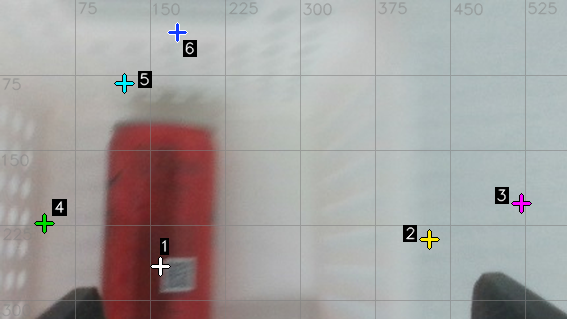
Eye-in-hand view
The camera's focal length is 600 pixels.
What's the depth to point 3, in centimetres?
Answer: 36.0 centimeters
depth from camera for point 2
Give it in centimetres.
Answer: 35.1 centimeters
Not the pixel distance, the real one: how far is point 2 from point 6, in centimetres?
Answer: 19.0 centimeters
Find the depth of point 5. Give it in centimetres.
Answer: 30.6 centimeters
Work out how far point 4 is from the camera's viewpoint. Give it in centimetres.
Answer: 32.2 centimeters
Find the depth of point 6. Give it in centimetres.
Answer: 25.6 centimeters
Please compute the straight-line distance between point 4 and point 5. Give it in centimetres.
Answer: 8.9 centimeters
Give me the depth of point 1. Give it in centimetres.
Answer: 25.4 centimeters
